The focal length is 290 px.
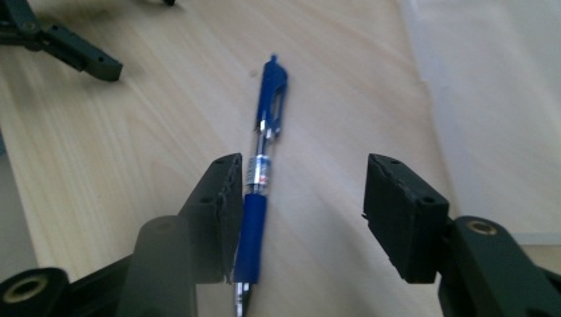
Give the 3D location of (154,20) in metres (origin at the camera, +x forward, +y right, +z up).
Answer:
(0.223, -0.098, 0.108)

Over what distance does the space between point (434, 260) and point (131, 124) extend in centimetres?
17.3

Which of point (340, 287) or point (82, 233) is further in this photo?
point (82, 233)

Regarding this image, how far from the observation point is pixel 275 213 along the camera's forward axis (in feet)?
0.459

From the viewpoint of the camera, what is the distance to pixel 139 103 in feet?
0.602

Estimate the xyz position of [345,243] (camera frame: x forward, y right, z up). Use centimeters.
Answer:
(13.0, 3.0, -3.9)

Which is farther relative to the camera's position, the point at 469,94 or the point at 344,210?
the point at 469,94

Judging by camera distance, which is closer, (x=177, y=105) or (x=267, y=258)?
(x=267, y=258)

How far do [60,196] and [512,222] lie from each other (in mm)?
226

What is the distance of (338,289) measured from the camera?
0.121 m

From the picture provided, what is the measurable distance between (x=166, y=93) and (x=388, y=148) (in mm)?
140

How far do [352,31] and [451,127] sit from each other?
92mm

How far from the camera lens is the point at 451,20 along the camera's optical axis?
19.1 centimetres

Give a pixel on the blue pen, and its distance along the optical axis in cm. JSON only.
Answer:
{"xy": [261, 178], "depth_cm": 13.8}

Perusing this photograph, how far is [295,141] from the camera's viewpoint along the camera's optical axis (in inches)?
6.20

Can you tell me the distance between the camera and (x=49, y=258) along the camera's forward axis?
14.0 centimetres

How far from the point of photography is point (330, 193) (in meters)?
0.142

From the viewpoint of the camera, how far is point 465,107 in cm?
15.7
